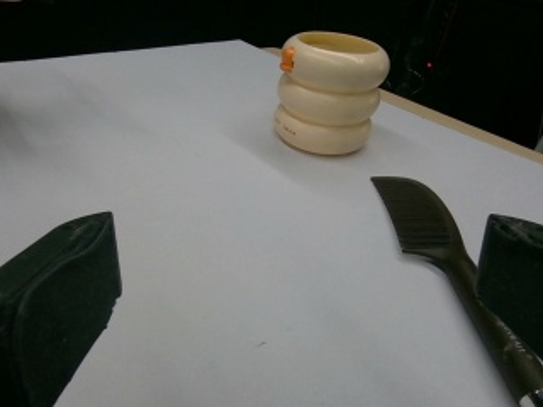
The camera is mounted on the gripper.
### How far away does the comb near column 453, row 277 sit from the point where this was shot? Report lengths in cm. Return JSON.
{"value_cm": 24.1}

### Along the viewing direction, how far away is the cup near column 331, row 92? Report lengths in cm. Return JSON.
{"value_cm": 32.8}

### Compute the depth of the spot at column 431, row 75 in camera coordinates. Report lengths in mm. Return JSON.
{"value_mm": 1887}

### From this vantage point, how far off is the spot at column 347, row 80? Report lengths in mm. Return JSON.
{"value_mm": 319}

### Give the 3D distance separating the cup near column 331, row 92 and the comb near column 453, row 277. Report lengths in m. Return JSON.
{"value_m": 0.183}

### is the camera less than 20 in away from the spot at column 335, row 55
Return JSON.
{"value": true}

